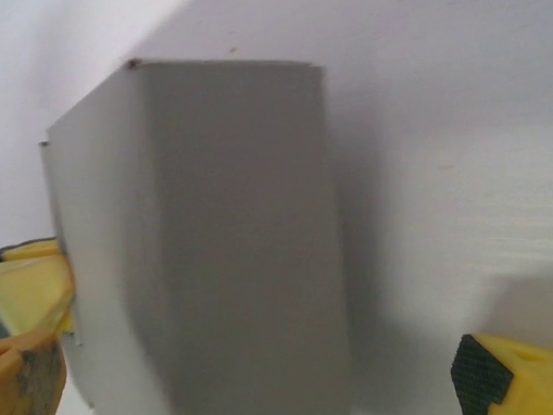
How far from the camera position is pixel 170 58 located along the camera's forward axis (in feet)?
0.568

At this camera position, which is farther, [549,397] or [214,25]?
[214,25]

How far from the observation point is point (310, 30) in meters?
0.118

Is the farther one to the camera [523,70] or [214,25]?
[214,25]

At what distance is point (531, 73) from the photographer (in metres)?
0.082

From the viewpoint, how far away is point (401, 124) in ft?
0.340

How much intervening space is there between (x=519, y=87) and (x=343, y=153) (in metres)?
0.045

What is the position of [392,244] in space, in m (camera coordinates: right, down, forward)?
(0.030, 0.010, 0.111)

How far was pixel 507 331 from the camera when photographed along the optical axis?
0.309 ft

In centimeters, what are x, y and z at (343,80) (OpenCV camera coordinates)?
(1.8, -3.4, 11.3)

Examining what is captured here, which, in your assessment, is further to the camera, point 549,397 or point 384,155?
point 384,155

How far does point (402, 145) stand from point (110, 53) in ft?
0.566

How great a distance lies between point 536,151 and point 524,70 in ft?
0.052

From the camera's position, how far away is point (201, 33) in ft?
0.506

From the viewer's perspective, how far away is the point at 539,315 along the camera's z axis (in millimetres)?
89

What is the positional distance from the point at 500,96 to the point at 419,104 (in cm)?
1.7

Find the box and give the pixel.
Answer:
(221,263)

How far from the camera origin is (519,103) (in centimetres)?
8.4
